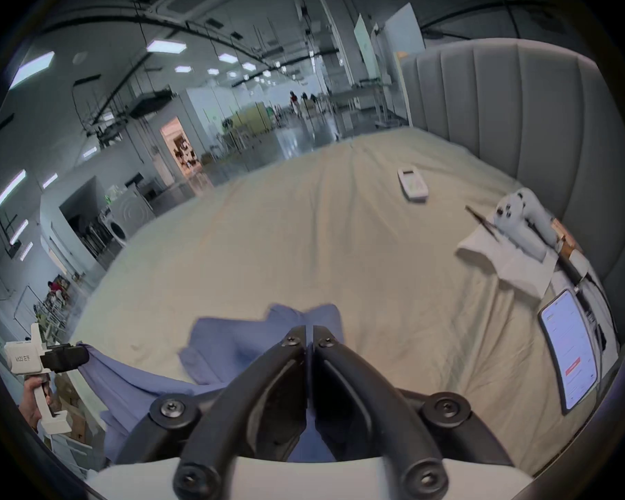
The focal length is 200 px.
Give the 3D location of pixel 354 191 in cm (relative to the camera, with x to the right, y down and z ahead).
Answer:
(10.2, -14.2, 45.7)

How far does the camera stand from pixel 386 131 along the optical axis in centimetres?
77.3

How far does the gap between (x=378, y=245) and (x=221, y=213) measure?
54.5 centimetres

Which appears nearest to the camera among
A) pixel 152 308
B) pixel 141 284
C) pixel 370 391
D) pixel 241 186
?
pixel 370 391

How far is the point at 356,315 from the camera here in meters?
0.244

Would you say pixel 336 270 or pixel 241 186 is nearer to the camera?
pixel 336 270

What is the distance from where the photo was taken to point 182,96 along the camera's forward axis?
4272mm

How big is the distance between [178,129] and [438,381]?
26.553 feet

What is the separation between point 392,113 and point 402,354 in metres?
4.459

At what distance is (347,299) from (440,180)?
0.367 m

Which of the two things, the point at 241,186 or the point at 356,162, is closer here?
the point at 356,162

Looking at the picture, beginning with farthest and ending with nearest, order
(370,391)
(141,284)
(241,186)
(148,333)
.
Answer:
(241,186), (141,284), (148,333), (370,391)

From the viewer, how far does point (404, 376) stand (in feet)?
0.558

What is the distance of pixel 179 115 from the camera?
4.640 m

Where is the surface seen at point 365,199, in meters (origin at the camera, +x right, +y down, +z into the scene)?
(0.119, -0.114, 0.419)

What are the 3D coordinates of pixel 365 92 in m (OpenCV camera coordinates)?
(0.806, -2.339, 2.221)

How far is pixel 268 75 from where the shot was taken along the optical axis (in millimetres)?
4479

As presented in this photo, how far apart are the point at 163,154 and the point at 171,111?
1636 mm

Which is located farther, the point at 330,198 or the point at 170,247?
the point at 170,247

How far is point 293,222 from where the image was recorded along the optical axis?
441mm

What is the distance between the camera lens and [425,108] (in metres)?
0.544

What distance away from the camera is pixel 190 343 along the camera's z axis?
27.1cm
